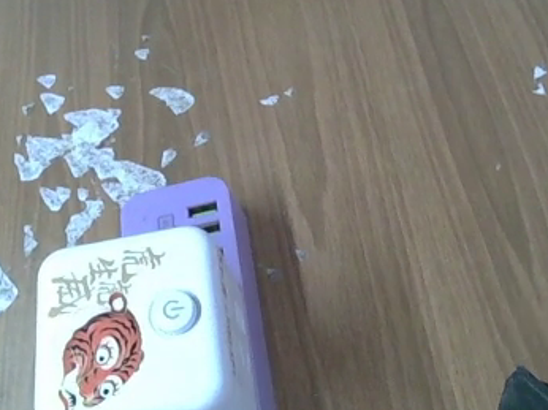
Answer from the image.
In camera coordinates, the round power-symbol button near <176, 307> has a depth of 17.4 cm.
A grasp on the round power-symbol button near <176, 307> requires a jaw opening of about 1.4 cm.
